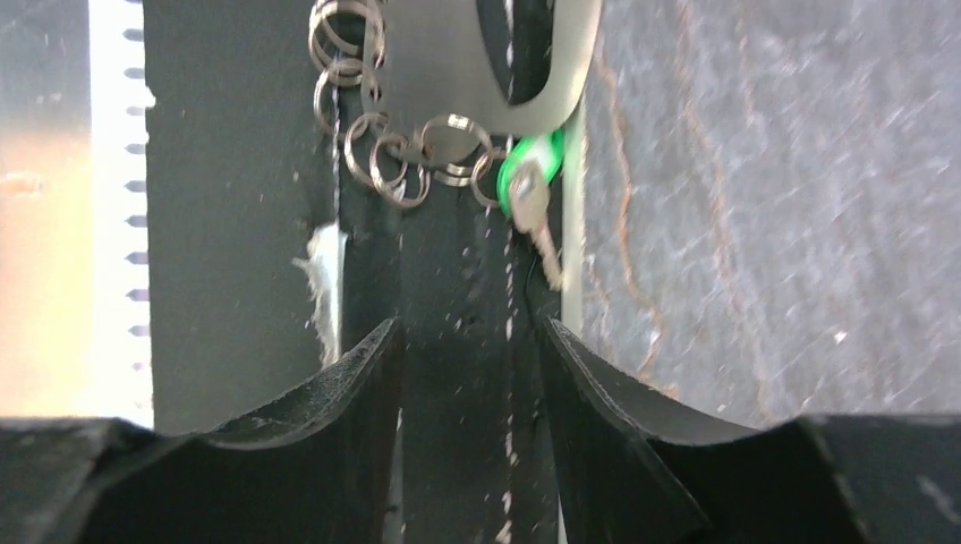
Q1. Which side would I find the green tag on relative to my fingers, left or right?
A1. Right.

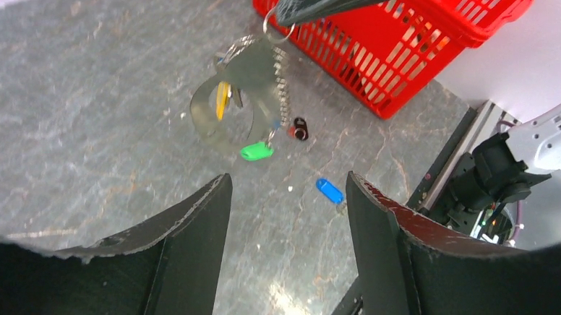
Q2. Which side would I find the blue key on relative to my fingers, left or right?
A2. Right.

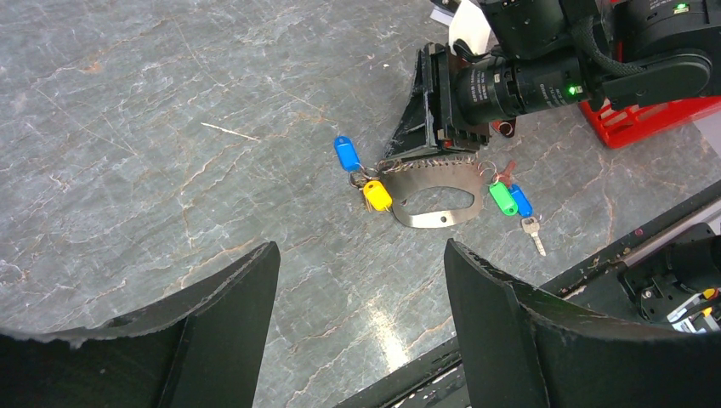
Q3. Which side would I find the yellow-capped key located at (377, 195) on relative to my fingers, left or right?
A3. Right.

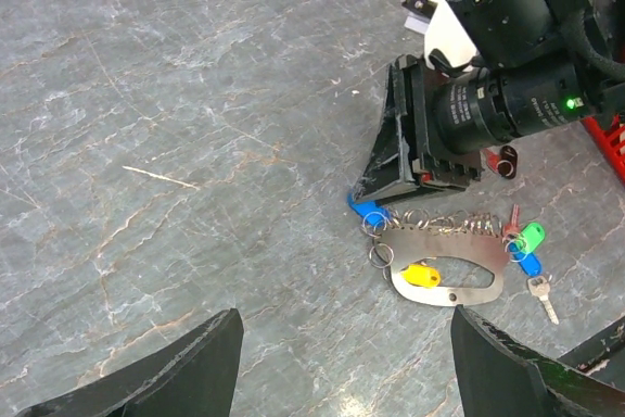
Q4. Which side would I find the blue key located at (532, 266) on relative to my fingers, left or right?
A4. Right.

